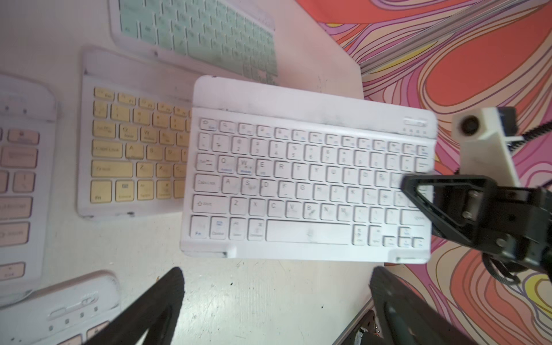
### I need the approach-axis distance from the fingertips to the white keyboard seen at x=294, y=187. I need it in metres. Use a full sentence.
Projected onto the approach axis, the distance from the fingertips to the white keyboard seen at x=294, y=187 comes to 0.09 metres.

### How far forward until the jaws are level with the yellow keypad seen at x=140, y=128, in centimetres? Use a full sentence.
The approach depth from the fingertips to the yellow keypad seen at x=140, y=128 is about 13 centimetres.

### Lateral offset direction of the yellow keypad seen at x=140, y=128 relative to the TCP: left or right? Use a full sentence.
In the photo, the yellow keypad seen at x=140, y=128 is found to the left of the gripper.

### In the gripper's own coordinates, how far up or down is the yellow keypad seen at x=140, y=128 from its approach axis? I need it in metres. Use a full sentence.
The TCP, moving up or down in the gripper's own frame to center on the yellow keypad seen at x=140, y=128, needs to go 0.03 metres up.

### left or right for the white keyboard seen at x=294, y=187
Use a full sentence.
To center on the white keyboard seen at x=294, y=187, the arm must translate right.

